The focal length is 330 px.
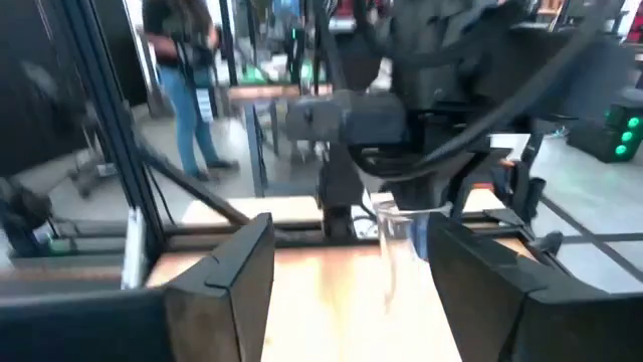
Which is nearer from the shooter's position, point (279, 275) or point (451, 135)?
point (451, 135)

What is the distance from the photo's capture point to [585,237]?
1.827 metres

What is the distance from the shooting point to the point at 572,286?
62mm

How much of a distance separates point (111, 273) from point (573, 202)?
8.468 feet

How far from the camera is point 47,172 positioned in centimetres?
240.6

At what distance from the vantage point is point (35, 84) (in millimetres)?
2165

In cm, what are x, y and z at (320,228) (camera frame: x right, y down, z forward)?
(0.1, 10.5, 68.6)

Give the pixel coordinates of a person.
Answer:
(191,70)

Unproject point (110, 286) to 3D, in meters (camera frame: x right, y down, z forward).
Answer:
(-0.373, 0.190, 0.571)

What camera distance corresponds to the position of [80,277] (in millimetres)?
594

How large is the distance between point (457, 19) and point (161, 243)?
64.6 cm

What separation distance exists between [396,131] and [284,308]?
443 mm

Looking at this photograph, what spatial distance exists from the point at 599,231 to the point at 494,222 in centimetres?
174.2

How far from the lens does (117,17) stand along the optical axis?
9.914ft

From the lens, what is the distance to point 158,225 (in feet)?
2.035

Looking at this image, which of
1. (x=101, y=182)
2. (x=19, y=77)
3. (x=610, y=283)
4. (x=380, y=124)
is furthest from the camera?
(x=101, y=182)

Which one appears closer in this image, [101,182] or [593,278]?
[593,278]

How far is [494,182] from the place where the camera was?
1.452 metres
